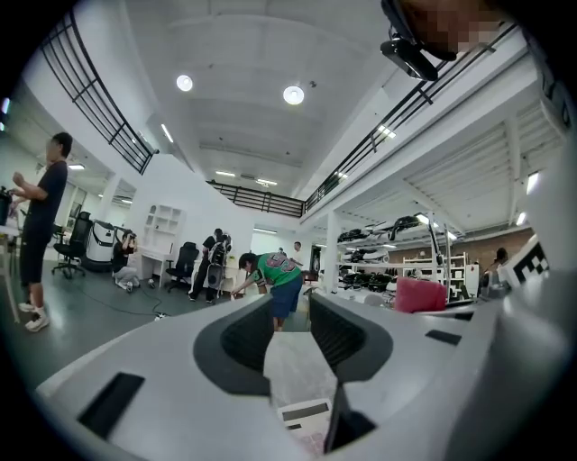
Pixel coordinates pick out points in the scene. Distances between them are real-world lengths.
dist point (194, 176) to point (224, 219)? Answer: 4.9ft
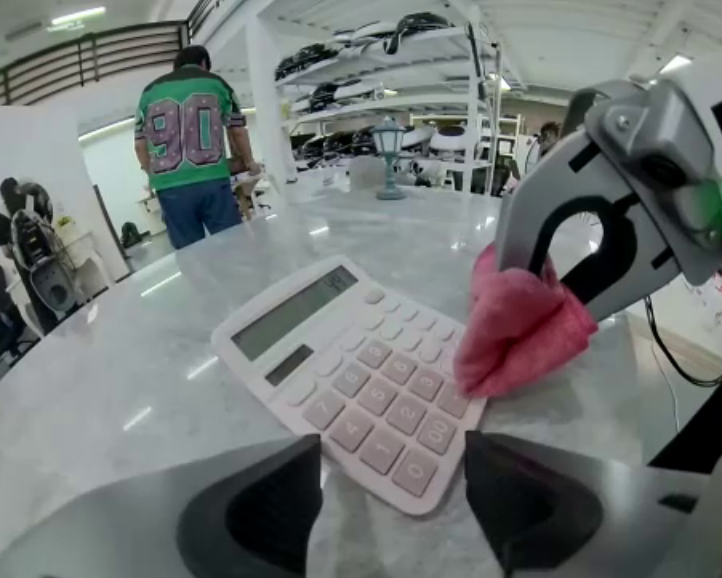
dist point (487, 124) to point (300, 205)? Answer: 6.4ft
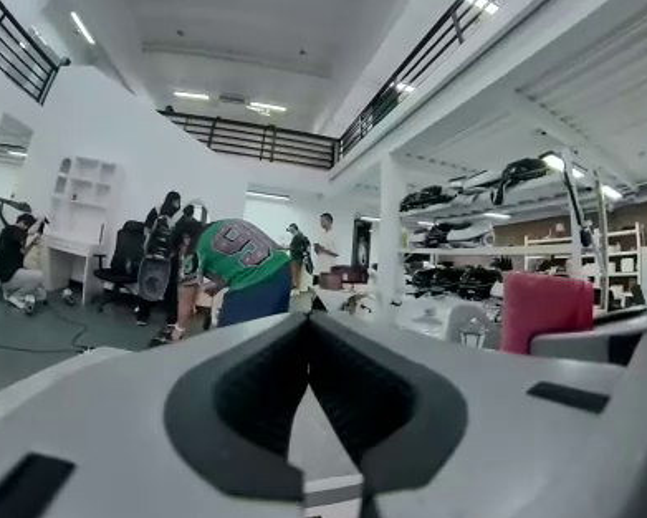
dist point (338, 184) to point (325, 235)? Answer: 6.0ft
